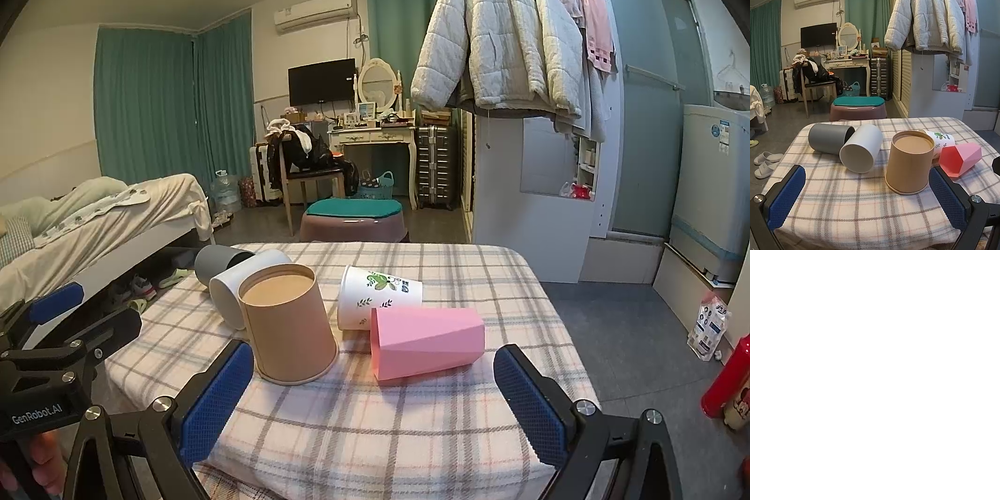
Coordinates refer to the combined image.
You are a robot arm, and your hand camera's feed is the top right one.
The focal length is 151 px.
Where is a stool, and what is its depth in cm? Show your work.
Location: (859, 109)
Opposite edges: (830, 109), (885, 107)
Size in pixels = sqrt((885 - 830)**2 + (109 - 107)**2) = 55 px
Real size ~ 31.8 cm
Distance = focal length * real size / size in pixels = 151 * 31.8 / 55 = 87.3 cm
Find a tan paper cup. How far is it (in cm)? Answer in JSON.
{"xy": [909, 163], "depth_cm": 21.8}
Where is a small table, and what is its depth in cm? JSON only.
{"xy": [872, 216], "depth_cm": 20.3}
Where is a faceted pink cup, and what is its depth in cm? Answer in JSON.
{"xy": [962, 157], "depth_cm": 23.1}
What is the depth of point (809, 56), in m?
2.385
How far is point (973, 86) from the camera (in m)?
1.235
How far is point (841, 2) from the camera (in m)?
2.123
